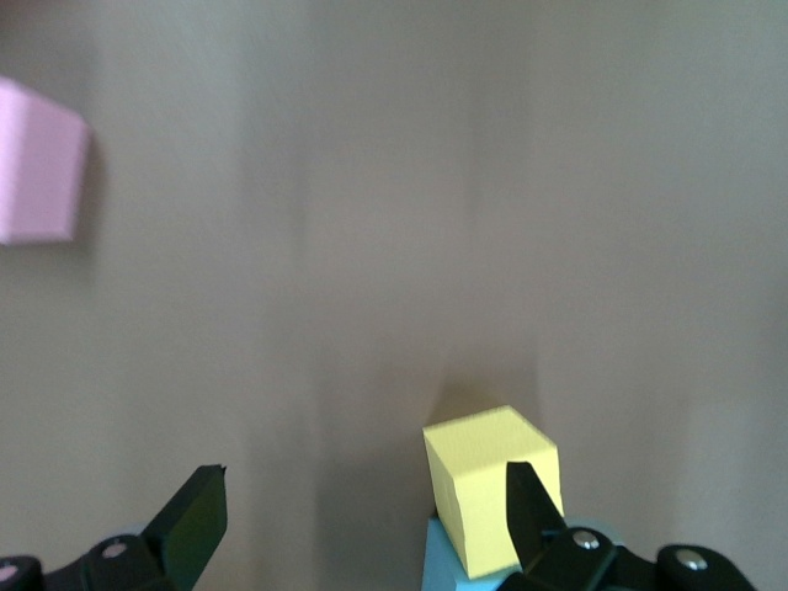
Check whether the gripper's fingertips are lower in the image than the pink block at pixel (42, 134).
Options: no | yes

yes

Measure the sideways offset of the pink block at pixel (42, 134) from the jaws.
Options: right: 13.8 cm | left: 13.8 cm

left: 13.8 cm

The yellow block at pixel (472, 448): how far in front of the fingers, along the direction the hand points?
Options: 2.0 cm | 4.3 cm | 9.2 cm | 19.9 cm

9.2 cm

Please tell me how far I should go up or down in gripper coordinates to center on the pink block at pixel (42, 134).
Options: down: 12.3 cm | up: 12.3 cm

up: 12.3 cm

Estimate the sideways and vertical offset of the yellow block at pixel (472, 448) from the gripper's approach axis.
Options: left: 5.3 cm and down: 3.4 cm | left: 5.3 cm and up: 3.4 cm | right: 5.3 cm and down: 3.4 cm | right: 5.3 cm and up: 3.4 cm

right: 5.3 cm and down: 3.4 cm

